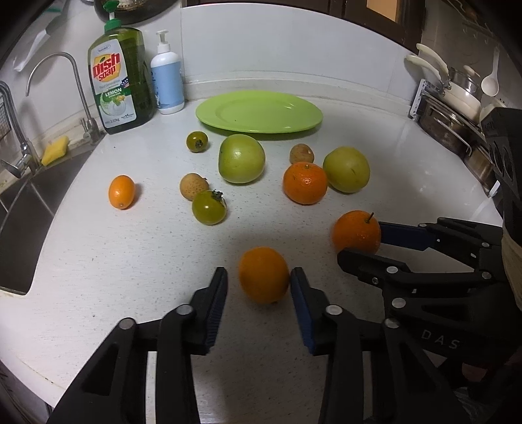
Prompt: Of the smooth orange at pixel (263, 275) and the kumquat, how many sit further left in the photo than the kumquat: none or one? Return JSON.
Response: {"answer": "none"}

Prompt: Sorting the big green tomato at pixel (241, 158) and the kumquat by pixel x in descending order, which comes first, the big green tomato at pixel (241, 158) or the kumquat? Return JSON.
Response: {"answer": "the big green tomato"}

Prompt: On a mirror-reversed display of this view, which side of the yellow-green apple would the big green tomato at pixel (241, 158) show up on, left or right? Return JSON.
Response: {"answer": "right"}

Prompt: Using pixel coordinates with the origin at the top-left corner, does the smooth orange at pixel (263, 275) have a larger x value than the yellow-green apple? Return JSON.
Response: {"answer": "no"}

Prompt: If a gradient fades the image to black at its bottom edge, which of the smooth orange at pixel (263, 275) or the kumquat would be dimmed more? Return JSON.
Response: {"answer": "the smooth orange"}

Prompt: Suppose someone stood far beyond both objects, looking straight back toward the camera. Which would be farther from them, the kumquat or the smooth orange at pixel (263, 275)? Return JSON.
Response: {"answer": "the smooth orange"}

